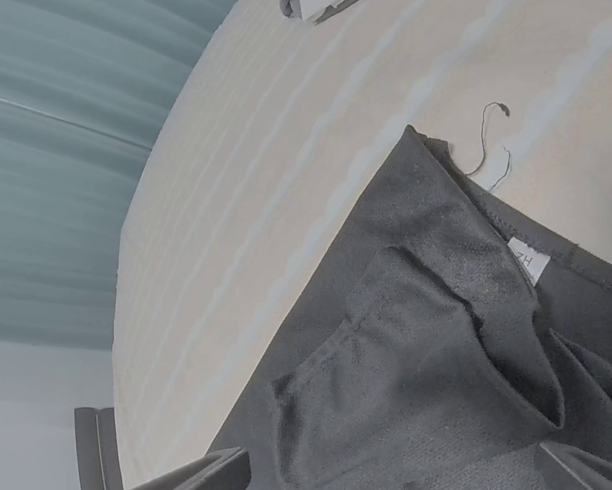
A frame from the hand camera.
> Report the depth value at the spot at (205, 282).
About 36.9 centimetres from the camera.
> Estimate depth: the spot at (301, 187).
The depth is 25.5 centimetres.
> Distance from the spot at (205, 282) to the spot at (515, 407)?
34.4 centimetres
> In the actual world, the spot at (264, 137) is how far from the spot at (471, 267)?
It comes to 28.0 centimetres.
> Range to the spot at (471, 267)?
Roughly 11.8 centimetres.
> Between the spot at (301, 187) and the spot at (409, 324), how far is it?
It's about 15.6 centimetres.
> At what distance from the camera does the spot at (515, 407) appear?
Depth: 8.2 centimetres.
